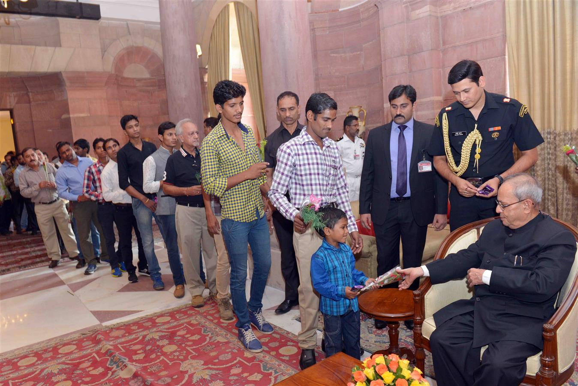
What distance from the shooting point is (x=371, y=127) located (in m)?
7.62

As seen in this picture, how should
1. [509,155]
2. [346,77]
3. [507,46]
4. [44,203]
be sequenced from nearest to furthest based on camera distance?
[509,155] → [507,46] → [44,203] → [346,77]

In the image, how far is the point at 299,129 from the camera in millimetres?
3789

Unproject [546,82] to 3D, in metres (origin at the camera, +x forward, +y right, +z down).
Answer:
(4.96, 2.87, -1.22)

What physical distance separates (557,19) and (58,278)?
267 inches

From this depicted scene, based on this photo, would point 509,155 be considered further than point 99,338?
No

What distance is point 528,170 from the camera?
534 centimetres

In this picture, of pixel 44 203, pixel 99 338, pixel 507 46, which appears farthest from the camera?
pixel 44 203

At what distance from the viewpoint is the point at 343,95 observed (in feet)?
26.2

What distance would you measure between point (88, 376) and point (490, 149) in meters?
3.24

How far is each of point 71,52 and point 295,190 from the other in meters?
9.25

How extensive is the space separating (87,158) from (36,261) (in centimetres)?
201

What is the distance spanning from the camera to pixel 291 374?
3.00m

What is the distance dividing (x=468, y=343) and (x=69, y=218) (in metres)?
6.03

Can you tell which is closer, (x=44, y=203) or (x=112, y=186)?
(x=112, y=186)

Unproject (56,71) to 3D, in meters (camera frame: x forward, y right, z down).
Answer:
(10.04, -5.23, -2.73)

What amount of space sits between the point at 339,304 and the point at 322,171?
839 mm

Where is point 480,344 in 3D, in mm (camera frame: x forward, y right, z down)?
(2219, 949, 753)

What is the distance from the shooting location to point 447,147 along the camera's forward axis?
3053 mm

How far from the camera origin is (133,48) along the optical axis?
10898mm

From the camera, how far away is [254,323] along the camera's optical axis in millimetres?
3701

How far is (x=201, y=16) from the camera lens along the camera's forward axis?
10.7 m

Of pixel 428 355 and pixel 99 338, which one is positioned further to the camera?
pixel 99 338
